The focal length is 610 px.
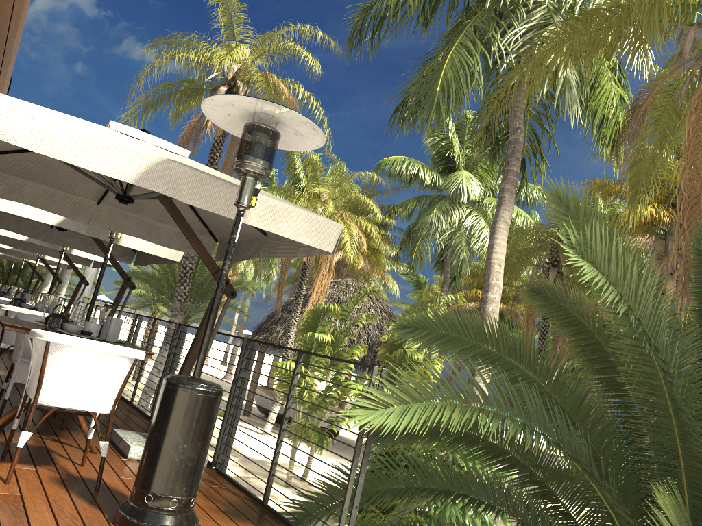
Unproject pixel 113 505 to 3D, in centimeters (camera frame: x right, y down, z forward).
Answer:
(-122, 131, 313)

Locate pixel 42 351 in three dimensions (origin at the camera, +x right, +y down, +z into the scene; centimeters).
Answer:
(-166, 54, 326)

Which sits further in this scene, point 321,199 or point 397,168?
point 397,168

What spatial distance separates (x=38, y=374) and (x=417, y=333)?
8.59 ft

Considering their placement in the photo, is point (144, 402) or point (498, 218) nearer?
point (498, 218)

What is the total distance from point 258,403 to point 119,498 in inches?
914

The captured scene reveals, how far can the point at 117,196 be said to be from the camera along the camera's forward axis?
4.47 metres

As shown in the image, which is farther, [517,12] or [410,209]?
[410,209]

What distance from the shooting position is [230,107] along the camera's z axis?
3.27 meters

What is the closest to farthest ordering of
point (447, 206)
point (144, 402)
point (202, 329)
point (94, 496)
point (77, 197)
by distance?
point (94, 496)
point (202, 329)
point (77, 197)
point (144, 402)
point (447, 206)

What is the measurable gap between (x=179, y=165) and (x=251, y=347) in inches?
68.7

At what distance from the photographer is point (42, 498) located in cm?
300

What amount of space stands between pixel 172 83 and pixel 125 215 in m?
14.9

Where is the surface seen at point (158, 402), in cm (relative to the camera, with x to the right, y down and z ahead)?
(-94, 74, 299)

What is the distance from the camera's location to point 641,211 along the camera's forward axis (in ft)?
29.9

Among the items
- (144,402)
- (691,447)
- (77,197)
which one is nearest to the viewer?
(691,447)

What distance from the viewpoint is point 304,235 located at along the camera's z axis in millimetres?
3975

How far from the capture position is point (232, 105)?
324 cm

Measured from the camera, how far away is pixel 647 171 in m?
9.14

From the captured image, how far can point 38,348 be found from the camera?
130 inches

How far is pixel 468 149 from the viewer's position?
29639 millimetres

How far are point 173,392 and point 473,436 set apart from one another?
2.72 meters

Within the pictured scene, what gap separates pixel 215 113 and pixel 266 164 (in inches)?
17.9
